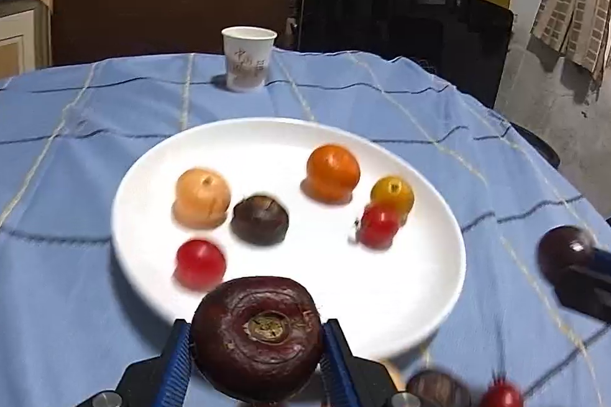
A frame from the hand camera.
With the gripper opened to 5.2 centimeters, will the dark chestnut at x=255, y=330 fit between the fingers? True or false?
=> True
How far apart are the dark chestnut at x=255, y=330 and the paper cup at x=248, y=46 in real space, point to point?
=> 43.3 centimeters
